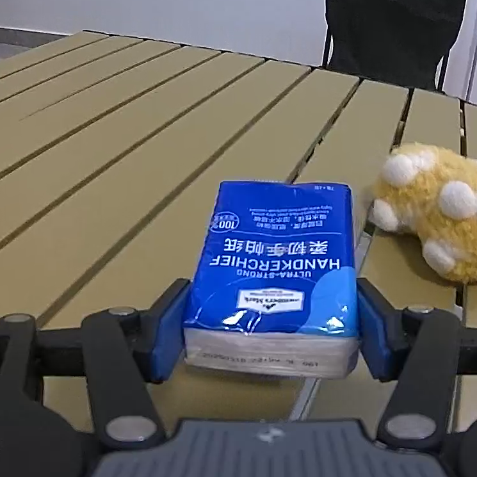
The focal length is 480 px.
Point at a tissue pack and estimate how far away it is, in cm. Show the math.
Location: (271, 264)
Endpoints: (192, 278), (356, 282)
Span in the image = sqrt((356 - 192)^2 + (282 - 278)^2) = 164 px
True span ≈ 4.9 cm
Depth = focal length * true span / span in the image = 480 * 4.9 / 164 = 14.3 cm
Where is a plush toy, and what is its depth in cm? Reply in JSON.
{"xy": [467, 218], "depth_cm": 21.6}
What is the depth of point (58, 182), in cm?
29.2
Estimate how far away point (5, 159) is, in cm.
30.9
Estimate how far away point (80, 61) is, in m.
0.52
